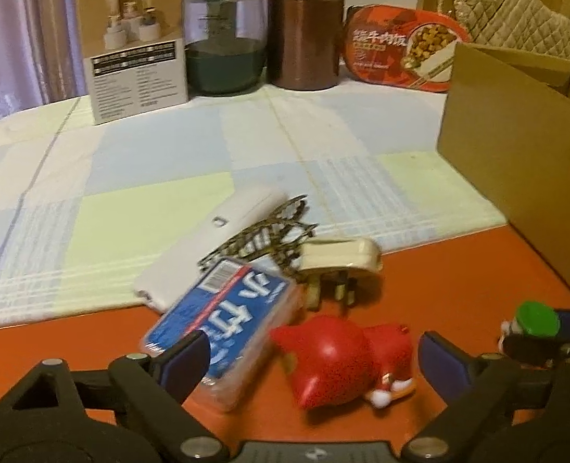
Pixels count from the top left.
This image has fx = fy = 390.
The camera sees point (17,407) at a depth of 6.7cm.
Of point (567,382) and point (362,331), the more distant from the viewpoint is point (362,331).
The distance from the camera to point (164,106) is 49.0cm.
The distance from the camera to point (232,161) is 38.4cm.
